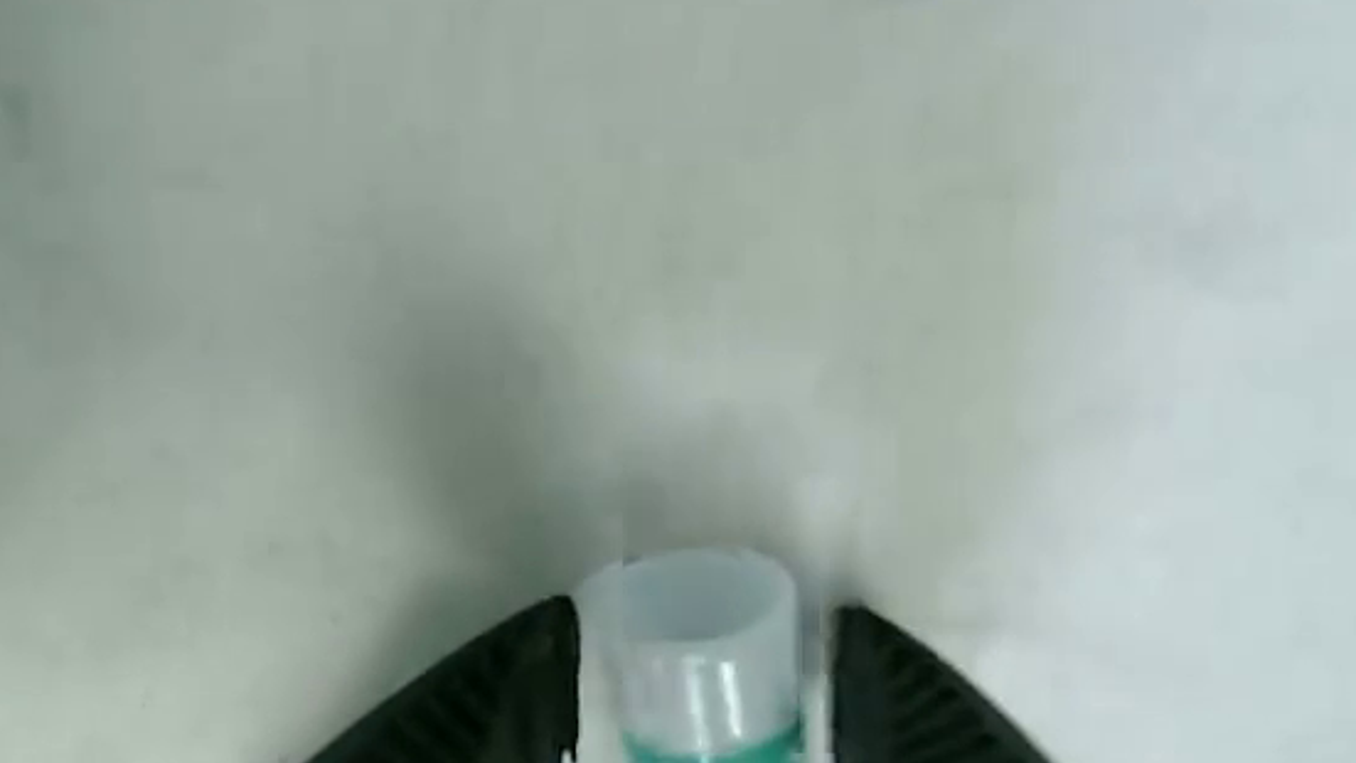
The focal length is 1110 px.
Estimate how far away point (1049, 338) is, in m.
0.126
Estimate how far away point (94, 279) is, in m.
0.127
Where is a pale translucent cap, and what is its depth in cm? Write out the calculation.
Pixel: (697, 626)
Opposite edges: (690, 550), (690, 751)
Apparent size = 751 − 550 = 201 px
Physical size ≈ 2.4 cm
Distance = focal length × physical size / apparent size = 1110 × 2.4 / 201 = 13.3 cm
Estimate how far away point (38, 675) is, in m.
0.149
